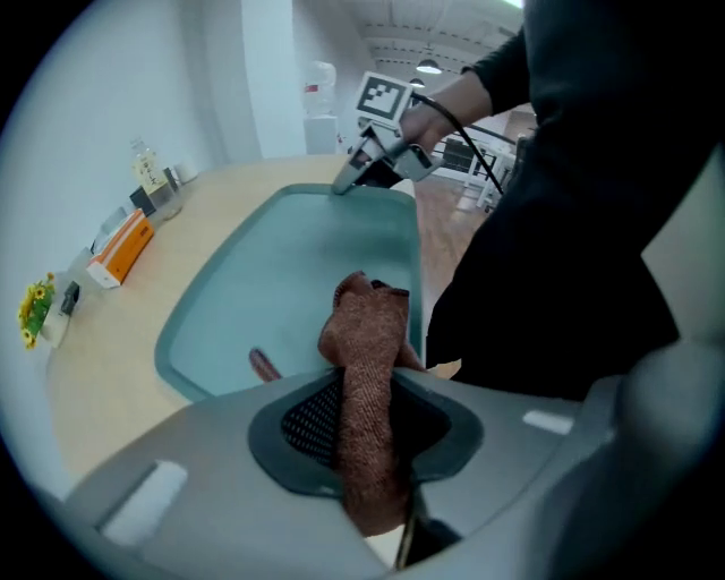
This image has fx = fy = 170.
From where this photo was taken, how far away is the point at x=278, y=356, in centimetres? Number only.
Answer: 13
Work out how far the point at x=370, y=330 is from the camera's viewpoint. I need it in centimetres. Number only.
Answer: 10
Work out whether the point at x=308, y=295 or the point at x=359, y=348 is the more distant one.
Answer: point at x=308, y=295
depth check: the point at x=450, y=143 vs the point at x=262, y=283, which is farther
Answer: point at x=450, y=143
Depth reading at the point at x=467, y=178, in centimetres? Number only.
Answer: 237
